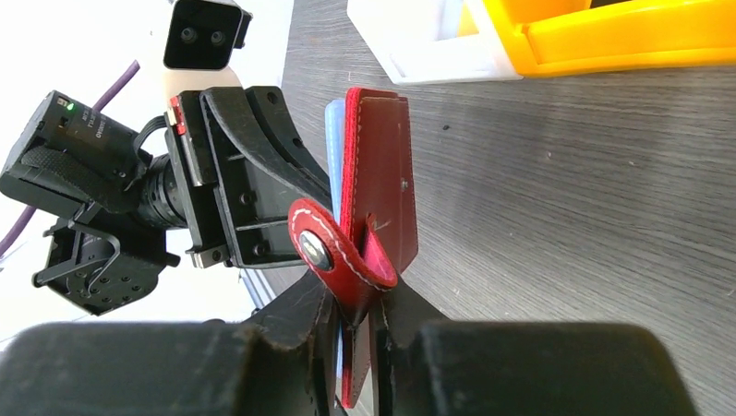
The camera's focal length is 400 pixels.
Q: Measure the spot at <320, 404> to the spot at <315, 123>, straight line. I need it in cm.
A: The distance is about 46.6 cm.
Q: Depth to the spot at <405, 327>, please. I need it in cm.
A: Approximately 7.4 cm.
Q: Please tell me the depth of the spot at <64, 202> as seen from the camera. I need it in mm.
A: The depth is 248 mm.
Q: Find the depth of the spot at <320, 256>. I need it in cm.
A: Around 9.1 cm.
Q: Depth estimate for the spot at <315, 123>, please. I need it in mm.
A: Looks like 516 mm.
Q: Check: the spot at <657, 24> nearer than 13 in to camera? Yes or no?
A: Yes.
